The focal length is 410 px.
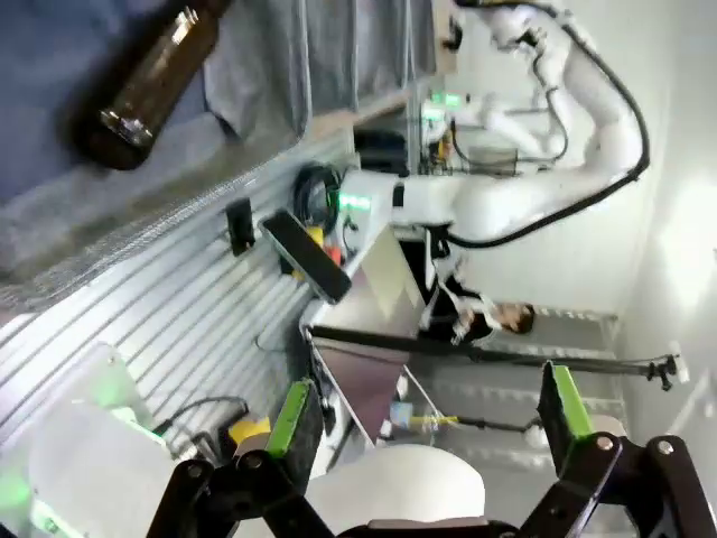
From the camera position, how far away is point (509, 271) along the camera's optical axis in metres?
3.604

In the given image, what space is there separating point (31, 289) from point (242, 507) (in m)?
0.119

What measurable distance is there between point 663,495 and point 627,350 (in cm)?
369.0

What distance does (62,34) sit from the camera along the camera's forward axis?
0.160m

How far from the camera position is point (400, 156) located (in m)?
2.033

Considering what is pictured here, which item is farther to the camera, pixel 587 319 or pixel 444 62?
pixel 587 319

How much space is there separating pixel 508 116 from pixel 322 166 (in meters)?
1.229

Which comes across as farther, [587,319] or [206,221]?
[587,319]

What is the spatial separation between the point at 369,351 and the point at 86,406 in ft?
2.425

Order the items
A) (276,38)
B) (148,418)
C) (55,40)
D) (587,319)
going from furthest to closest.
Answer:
(587,319)
(148,418)
(276,38)
(55,40)

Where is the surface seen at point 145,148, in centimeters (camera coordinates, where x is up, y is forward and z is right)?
(7.2, 20.1, -12.1)

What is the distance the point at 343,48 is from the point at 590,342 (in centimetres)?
363.6

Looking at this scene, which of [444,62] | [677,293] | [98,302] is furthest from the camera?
[677,293]

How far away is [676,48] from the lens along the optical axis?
6.949 ft

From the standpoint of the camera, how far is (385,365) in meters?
1.096

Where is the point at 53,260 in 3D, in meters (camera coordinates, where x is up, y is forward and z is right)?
(0.008, 0.183, -0.171)

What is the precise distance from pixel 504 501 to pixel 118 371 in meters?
2.778

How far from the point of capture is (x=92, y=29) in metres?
0.180

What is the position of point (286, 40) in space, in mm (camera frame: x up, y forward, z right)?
(194, 294, -60)

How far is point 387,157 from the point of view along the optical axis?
2.110 meters

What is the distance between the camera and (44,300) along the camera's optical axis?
0.125m

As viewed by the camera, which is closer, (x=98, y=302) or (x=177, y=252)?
(x=98, y=302)

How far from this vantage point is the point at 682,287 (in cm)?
222.1
